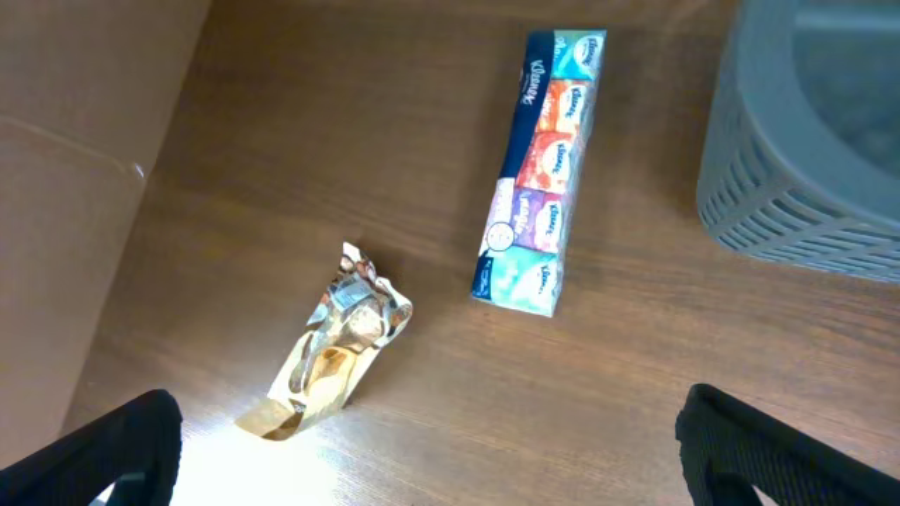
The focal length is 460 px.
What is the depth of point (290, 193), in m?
0.545
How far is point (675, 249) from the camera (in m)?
0.426
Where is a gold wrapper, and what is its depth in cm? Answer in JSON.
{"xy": [363, 311], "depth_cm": 43.7}
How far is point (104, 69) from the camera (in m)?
0.534
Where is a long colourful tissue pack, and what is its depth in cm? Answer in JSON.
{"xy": [516, 283], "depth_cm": 39.7}
